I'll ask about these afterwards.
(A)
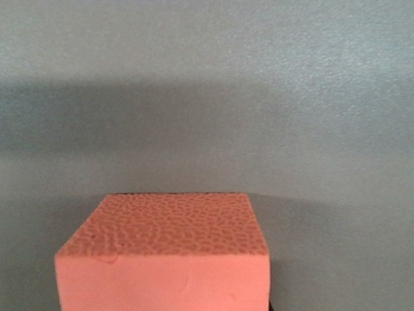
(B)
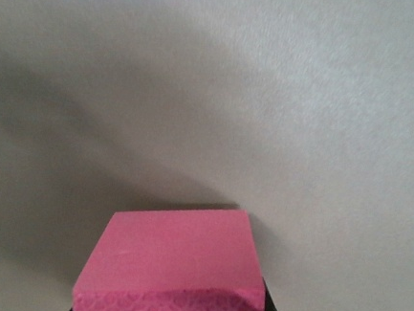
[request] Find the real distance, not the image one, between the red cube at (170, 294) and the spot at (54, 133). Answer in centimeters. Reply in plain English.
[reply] Looks like 9.5 cm.
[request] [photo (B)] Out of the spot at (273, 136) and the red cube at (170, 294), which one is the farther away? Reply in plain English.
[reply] The spot at (273, 136) is the farther one.
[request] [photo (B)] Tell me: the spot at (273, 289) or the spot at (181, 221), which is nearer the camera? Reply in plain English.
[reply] The spot at (181, 221) is nearer the lens.
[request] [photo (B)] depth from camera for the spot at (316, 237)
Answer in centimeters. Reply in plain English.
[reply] It's roughly 17.4 cm from the lens.
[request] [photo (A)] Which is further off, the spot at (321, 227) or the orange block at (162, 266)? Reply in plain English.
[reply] The spot at (321, 227), it's more distant.
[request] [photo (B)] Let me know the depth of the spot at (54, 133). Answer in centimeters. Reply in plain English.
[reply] The camera is 16.4 cm from the spot at (54, 133).
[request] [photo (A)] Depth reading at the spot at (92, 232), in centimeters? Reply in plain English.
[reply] Estimated at 11.7 cm.
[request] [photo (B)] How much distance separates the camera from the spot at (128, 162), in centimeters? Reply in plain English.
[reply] That's 16.7 cm.
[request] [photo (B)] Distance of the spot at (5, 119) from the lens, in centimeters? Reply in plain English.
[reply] Around 16.3 cm.
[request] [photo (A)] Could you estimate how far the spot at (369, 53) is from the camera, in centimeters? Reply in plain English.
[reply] 14.7 cm or so.
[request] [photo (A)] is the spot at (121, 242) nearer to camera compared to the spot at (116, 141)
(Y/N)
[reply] Y
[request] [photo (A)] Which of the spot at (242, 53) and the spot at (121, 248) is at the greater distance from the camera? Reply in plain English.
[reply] The spot at (242, 53) sits farther back.
